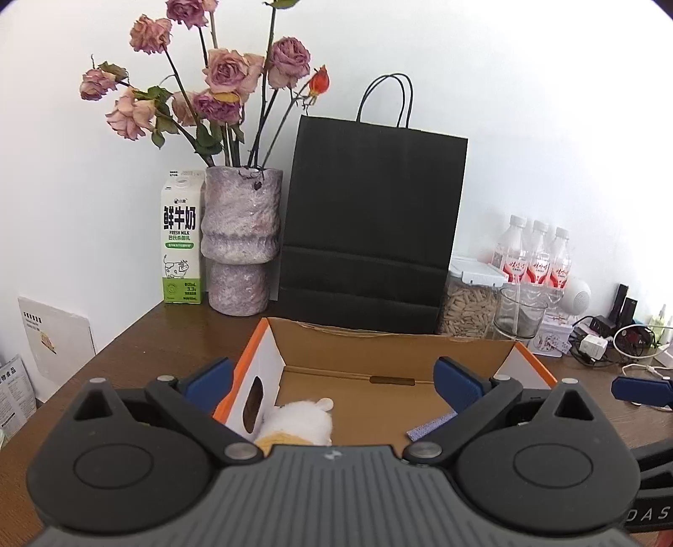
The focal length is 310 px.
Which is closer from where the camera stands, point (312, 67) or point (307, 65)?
point (307, 65)

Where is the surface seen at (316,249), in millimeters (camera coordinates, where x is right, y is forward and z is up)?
(-26, 470, 49)

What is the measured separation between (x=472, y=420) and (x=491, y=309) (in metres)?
0.471

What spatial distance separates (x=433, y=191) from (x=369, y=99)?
217mm

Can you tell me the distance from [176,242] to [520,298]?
592 millimetres

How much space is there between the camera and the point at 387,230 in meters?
0.455

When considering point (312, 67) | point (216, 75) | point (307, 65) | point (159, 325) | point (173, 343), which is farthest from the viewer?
point (312, 67)

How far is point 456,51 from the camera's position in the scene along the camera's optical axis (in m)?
0.449

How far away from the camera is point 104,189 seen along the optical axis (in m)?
0.557

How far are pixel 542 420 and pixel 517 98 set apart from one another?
64.8cm

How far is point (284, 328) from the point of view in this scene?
364 millimetres

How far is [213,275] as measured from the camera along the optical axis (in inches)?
19.84

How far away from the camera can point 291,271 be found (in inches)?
18.91

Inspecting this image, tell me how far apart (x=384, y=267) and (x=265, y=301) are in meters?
0.213

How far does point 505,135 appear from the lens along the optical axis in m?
0.494

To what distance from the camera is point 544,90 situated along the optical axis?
0.452 m

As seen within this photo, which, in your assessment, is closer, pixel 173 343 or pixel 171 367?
pixel 171 367

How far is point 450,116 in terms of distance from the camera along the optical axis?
0.493m

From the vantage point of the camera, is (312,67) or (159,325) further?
(312,67)

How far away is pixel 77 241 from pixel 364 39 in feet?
2.633

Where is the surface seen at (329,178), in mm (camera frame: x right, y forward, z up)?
(-6, 442, 151)

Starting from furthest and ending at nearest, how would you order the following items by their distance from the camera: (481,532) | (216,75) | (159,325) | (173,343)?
(159,325) → (173,343) → (216,75) → (481,532)

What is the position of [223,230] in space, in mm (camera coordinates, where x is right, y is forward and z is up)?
(-167, 446, 76)
